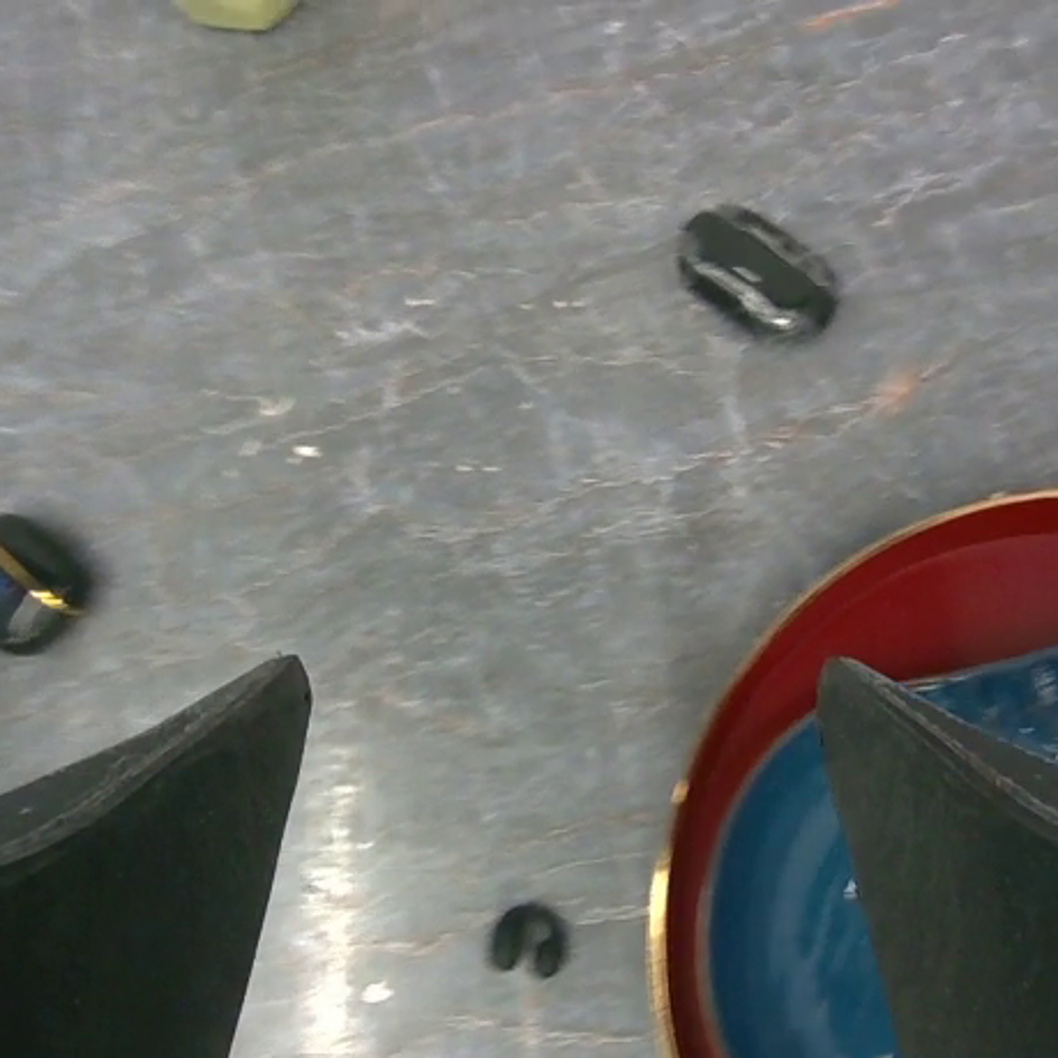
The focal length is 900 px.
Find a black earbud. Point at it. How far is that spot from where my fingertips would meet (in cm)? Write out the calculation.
Where the fingertips would meet: pixel (560, 681), depth ~ 14.9 cm
Black earbud: pixel (526, 927), depth ~ 31.1 cm
Forward = object depth - fingertip depth = 31.1 - 14.9 = 16.2 cm
Right of the fingertips ~ -1.4 cm
Down from the fingertips ~ 10.8 cm
Straight-line distance = sqrt(forward**2 + right**2 + down**2) = sqrt(16.2**2 + (-1.4)**2 + 10.8**2) = 19.5 cm
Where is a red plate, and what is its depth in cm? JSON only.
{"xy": [999, 577], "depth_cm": 32.1}
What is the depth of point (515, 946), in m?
0.309
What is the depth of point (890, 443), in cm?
34.1
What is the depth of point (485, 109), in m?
0.384
